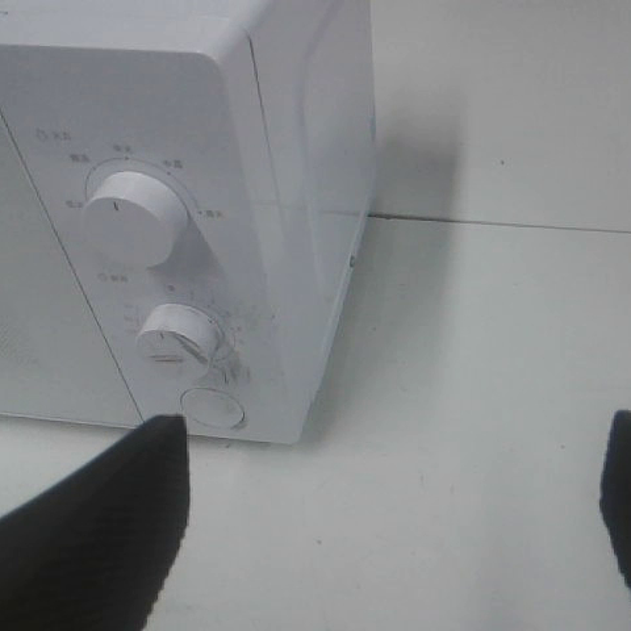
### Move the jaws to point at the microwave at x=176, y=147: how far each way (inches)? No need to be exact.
For a straight-on approach to the microwave at x=176, y=147, shift the end effector 3 inches left and 1 inch up.

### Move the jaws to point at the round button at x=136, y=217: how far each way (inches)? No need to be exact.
For a straight-on approach to the round button at x=136, y=217, shift the end effector 4 inches left and 0 inches up.

